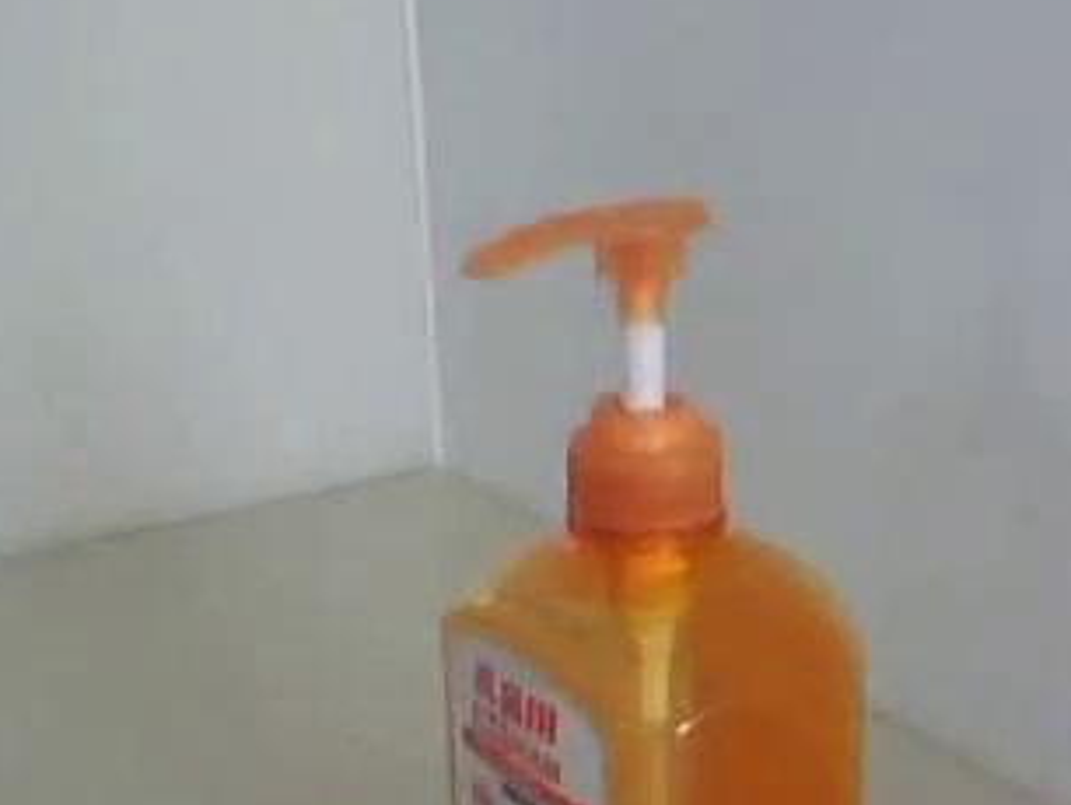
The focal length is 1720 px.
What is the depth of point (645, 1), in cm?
75.9
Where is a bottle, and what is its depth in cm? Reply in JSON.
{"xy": [656, 677], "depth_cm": 36.6}
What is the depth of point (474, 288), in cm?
95.9
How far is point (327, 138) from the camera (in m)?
0.93
